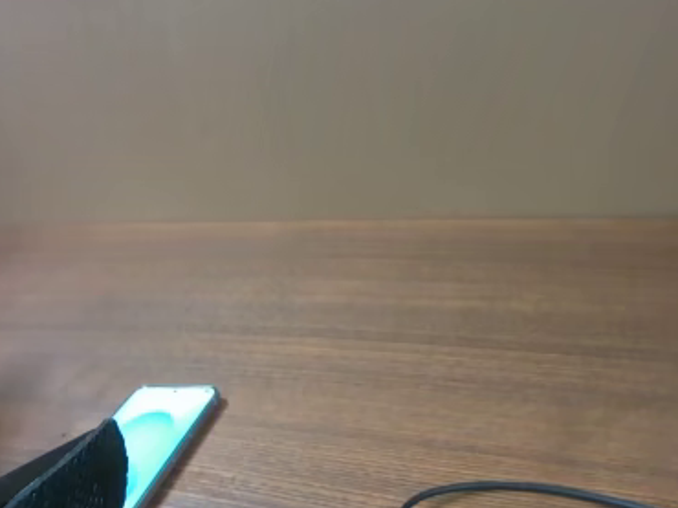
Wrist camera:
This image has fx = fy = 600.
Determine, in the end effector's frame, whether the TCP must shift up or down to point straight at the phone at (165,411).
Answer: down
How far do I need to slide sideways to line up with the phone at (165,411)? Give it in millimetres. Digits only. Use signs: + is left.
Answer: 169
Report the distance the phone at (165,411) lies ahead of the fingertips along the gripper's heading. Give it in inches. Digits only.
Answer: 9.5
